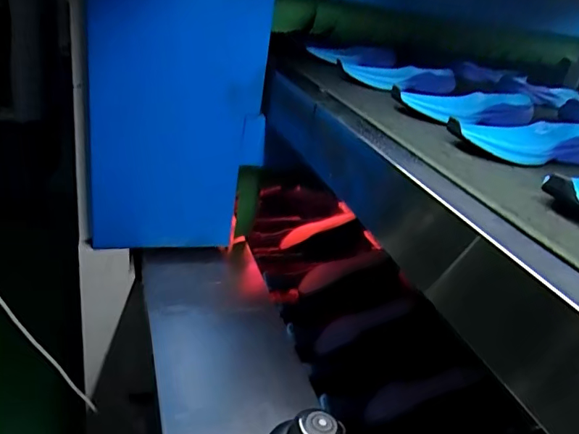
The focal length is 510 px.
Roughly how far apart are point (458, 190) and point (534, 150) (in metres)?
0.215

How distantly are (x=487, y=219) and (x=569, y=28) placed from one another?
88.7cm

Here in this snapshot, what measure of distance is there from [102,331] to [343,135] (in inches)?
29.36

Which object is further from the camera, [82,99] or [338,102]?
[82,99]

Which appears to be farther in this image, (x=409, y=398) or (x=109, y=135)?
(x=109, y=135)

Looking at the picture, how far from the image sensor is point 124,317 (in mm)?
1061

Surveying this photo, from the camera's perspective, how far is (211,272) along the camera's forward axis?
988mm

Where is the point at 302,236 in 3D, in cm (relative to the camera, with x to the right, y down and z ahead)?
(3.2, 4.8, 122.9)

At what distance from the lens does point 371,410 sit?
0.793m

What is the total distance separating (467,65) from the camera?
1159 millimetres

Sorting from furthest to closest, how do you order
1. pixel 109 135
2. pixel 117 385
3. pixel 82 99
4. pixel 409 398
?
1. pixel 109 135
2. pixel 117 385
3. pixel 82 99
4. pixel 409 398

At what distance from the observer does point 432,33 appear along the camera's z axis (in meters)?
1.078

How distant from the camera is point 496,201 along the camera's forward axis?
502mm

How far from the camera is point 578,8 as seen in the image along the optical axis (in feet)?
3.499

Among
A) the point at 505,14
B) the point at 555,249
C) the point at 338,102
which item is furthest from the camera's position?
the point at 505,14

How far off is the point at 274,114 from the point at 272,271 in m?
0.406

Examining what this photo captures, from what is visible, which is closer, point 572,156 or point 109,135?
point 572,156

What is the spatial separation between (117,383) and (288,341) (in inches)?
18.72

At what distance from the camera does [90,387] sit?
1.154 meters

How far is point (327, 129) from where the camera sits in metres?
0.707

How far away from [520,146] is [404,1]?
1.543 ft

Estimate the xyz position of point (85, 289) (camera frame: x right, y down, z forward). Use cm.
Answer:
(-41.0, 14.5, 101.4)

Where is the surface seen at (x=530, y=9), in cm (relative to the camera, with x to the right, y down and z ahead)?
(49.0, -42.1, 103.5)
